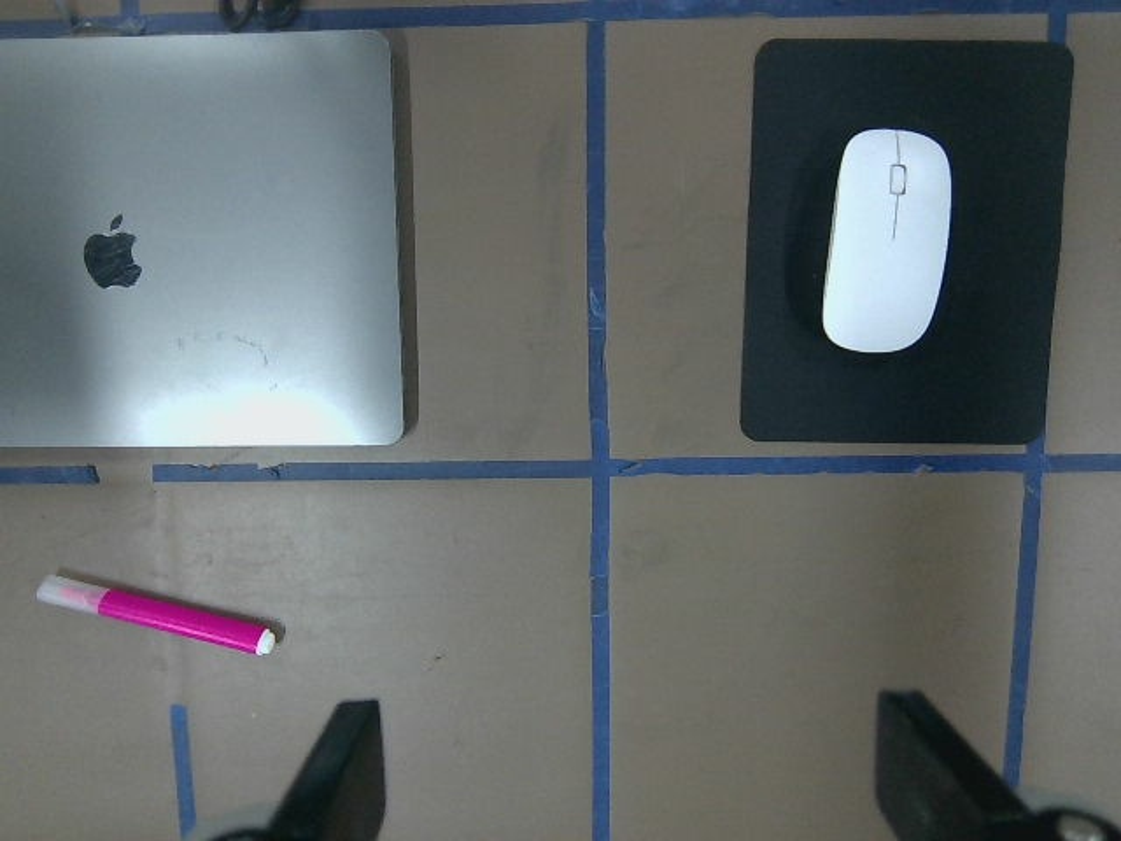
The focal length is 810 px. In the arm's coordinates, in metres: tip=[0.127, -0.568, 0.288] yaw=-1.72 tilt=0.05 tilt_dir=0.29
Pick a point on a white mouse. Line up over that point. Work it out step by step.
White mouse: pixel (888, 237)
Where the gripper would land: (598, 488)
Error right in the image ≈ 0.146 m
Error up in the image ≈ 0.129 m
Image right, in the arm's axes = (cos(yaw), sin(yaw)) = (cos(-1.72), sin(-1.72)) = (-0.149, -0.989)
Image up, in the arm's axes = (-sin(yaw), cos(yaw)) = (0.989, -0.149)
Move = error right × image right + error up × image up = 0.146 × (-0.149, -0.989) + 0.129 × (0.989, -0.149) = (0.106, -0.164) m
New position = tip + move = (0.127, -0.568) + (0.106, -0.164) = (0.233, -0.732) m
Distance to move = √(0.106² + (-0.164)²) = 0.195 m
Lined up already (within 0.02 m)? 0.195 ≥ 0.02, so no
